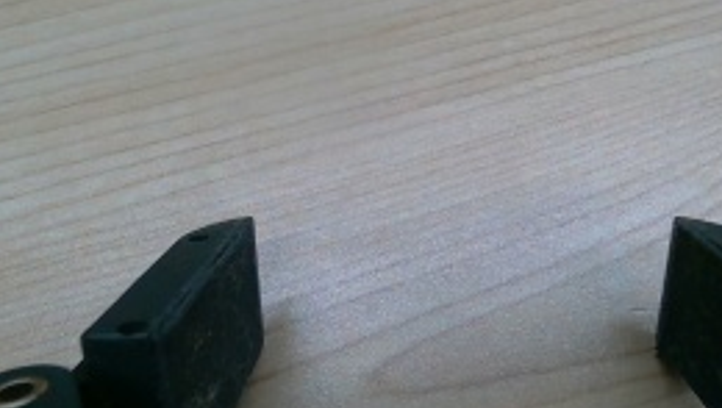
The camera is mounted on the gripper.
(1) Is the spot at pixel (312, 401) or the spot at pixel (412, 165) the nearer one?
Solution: spot at pixel (312, 401)
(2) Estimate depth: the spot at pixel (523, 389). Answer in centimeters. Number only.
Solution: 10.0
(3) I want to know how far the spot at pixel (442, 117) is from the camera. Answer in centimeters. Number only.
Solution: 12.9
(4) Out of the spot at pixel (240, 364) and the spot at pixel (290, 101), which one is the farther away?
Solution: spot at pixel (290, 101)
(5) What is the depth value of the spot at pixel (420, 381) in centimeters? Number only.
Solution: 10.2
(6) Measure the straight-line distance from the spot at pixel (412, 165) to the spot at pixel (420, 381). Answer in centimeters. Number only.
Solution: 4.4
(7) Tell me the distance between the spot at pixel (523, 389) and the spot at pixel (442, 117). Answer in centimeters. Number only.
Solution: 5.9
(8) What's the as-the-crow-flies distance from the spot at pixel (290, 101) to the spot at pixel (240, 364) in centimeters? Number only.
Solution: 6.7
